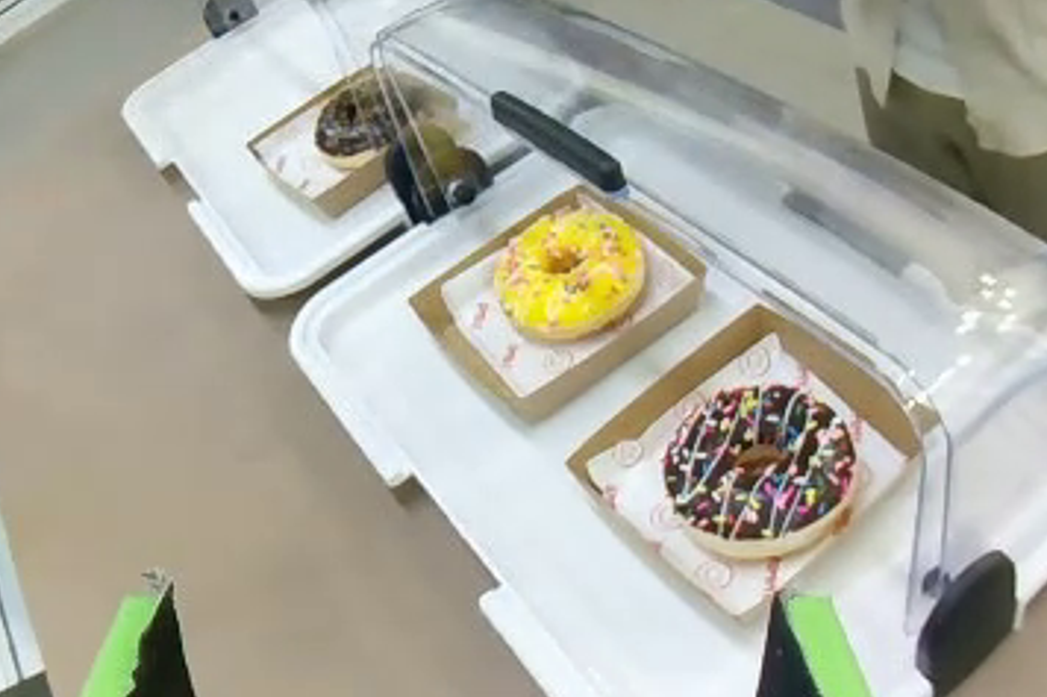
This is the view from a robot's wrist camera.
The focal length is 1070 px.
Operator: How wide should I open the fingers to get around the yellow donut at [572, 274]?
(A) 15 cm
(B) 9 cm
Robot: (B) 9 cm
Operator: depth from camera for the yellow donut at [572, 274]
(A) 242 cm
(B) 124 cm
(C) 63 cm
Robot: (C) 63 cm
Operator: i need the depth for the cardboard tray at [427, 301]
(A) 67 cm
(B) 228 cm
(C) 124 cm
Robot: (A) 67 cm
